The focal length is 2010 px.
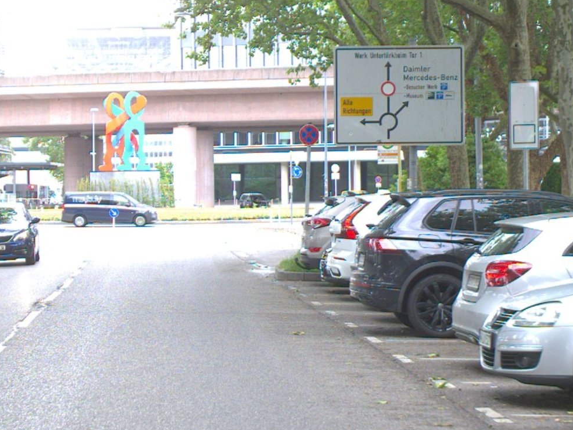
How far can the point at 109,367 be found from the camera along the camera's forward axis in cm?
1824

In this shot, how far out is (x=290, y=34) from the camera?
5398 centimetres

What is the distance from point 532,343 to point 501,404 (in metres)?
0.81

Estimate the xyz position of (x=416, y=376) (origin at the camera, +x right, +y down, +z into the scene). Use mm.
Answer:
(1123, 1391, 17427)

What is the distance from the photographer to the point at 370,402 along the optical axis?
50.0 ft

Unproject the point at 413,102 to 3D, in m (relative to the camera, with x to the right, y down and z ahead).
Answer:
(2.45, -2.15, 38.85)

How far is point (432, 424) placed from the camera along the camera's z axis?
13.7 metres

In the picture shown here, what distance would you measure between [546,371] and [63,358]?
5.88 metres

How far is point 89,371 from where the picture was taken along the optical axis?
1760 centimetres

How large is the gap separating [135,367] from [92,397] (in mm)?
2737

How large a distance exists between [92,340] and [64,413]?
7.07 m

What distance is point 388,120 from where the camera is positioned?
38.9 metres

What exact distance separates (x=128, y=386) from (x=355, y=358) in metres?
3.67

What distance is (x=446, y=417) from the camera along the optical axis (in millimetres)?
14215

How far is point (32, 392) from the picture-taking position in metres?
15.7

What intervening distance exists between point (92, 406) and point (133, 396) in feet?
2.22

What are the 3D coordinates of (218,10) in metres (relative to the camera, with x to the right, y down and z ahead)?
(-1.68, -5.01, 49.48)

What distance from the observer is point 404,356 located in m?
19.5
